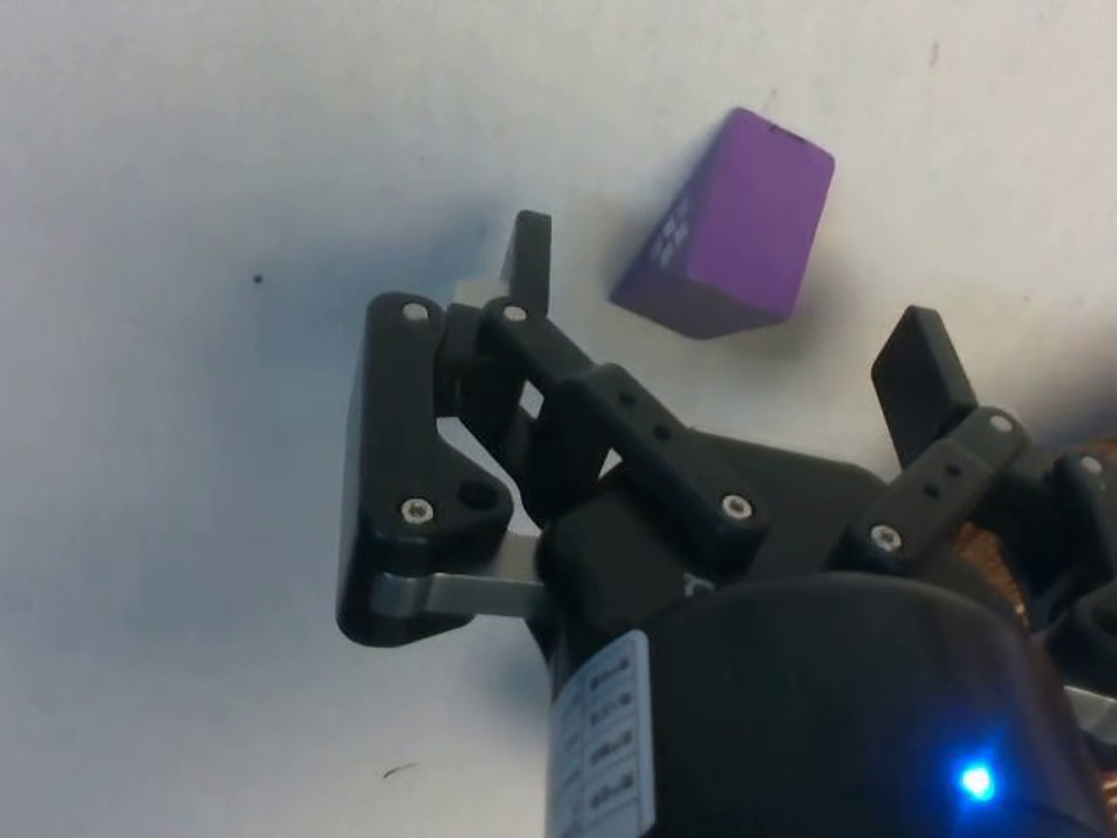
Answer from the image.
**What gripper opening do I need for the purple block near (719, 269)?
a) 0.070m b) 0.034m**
b)

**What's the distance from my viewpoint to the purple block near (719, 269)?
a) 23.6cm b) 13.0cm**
a)

